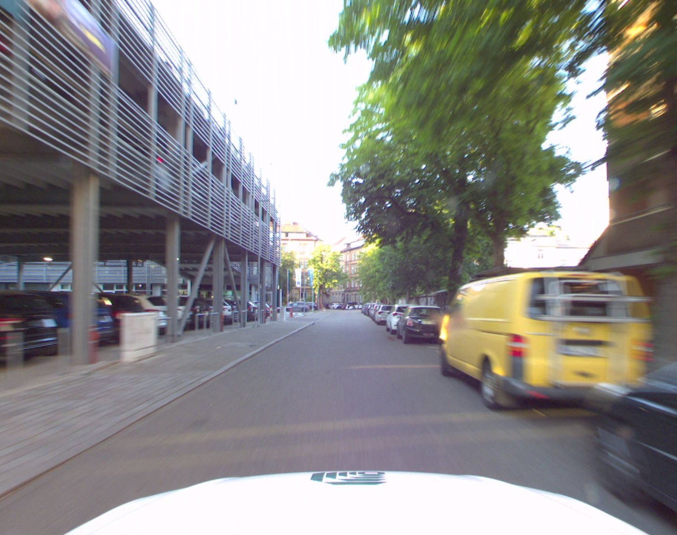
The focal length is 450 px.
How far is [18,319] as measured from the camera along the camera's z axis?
9496 mm

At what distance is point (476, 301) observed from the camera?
24.7ft

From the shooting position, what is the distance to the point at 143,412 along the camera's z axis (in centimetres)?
632

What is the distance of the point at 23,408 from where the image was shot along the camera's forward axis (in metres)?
6.45

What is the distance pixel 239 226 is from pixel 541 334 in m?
19.9

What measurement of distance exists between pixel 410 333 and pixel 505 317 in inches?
416

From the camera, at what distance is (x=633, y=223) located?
1457cm

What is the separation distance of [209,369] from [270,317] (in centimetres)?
2681

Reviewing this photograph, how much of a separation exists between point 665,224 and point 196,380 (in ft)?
29.8

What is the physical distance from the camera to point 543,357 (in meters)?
5.71

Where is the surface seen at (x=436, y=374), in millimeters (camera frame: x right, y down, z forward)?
(2034, 2204, 9262)

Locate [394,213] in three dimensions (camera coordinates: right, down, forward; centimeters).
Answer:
(288, -262, 2313)

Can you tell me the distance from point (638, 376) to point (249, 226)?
23583mm

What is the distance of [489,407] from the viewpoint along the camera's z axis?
6.44 metres

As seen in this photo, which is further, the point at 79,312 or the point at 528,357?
the point at 79,312

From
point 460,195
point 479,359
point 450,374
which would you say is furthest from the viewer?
point 460,195

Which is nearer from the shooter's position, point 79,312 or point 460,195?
point 79,312

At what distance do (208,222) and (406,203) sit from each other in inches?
432

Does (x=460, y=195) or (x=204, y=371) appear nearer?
(x=204, y=371)

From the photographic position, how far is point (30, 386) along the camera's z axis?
7.63 m

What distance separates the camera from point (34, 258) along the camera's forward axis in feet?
121

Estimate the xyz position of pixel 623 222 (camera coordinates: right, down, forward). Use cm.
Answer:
(943, -143, 1504)

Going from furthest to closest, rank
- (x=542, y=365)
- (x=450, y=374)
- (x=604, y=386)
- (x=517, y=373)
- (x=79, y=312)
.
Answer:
1. (x=79, y=312)
2. (x=450, y=374)
3. (x=517, y=373)
4. (x=542, y=365)
5. (x=604, y=386)
